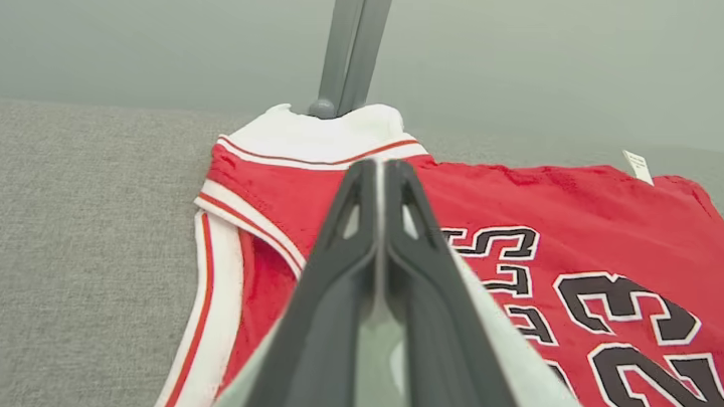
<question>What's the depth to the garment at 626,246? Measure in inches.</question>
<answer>13.2 in</answer>
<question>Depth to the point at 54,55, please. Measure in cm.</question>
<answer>59.7 cm</answer>
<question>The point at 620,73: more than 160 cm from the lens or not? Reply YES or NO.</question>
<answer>NO</answer>
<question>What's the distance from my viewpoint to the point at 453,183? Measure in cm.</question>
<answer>34.6 cm</answer>
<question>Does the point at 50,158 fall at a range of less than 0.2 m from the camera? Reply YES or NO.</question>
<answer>NO</answer>
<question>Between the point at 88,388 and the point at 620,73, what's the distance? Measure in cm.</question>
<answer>87.5 cm</answer>
